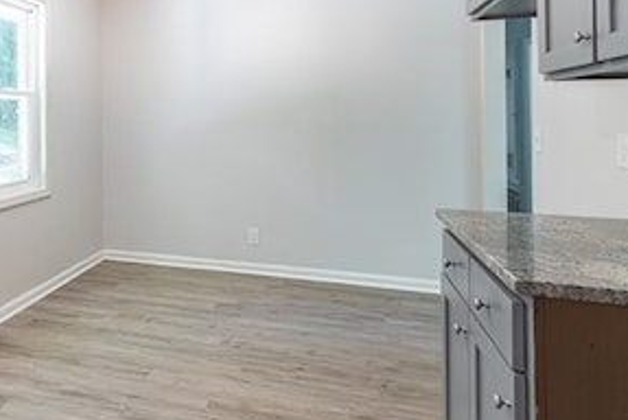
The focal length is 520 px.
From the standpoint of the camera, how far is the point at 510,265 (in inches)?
54.1

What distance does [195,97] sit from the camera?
4184mm

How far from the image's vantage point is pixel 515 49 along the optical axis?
440cm

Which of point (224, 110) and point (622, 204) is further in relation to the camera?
point (224, 110)

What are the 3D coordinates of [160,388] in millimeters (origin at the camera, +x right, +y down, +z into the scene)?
(-754, 831, 2574)

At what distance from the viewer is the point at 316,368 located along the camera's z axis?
295 centimetres

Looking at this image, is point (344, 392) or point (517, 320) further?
point (344, 392)

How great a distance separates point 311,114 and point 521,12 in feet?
5.80

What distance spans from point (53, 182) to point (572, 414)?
132 inches

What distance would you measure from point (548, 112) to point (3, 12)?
3.16 meters

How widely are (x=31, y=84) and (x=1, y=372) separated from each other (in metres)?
1.97

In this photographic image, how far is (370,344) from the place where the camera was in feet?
10.8

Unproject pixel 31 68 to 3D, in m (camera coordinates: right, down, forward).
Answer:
(-2.04, -1.00, 3.32)

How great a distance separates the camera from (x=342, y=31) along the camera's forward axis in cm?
399

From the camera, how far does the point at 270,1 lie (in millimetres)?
3975

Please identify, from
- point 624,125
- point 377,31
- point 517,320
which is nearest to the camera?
point 517,320

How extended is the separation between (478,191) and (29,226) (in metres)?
3.04

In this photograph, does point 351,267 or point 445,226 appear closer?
point 445,226

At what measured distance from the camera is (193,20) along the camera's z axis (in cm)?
405

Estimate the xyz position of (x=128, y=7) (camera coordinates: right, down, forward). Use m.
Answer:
(-1.58, -1.74, 4.06)

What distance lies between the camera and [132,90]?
13.8ft

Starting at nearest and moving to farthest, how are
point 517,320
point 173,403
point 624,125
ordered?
point 517,320
point 624,125
point 173,403

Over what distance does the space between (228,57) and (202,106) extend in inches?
18.0
